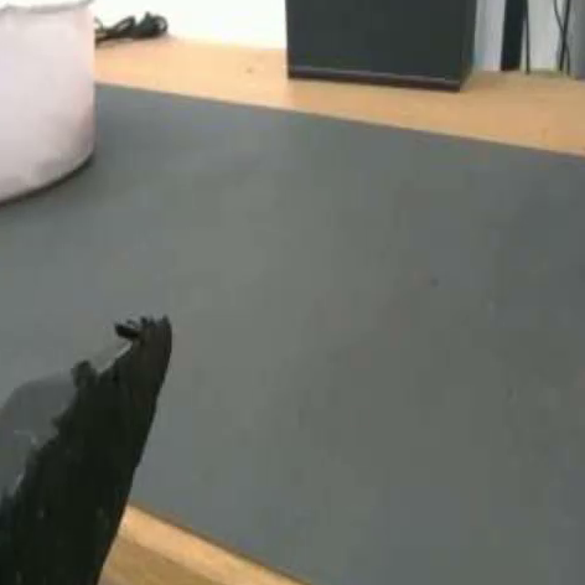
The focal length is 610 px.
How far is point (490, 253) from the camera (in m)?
0.369
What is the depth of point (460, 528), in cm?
21.1
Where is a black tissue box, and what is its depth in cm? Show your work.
Pixel: (377, 20)
Edges: (286, 16), (473, 25)
Apparent span = √((473 − 286)² + (25 − 16)²) = 187 px
True span ≈ 20.8 cm
Depth = focal length × true span / apparent span = 610 × 20.8 / 187 = 67.9 cm
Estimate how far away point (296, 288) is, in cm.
33.5
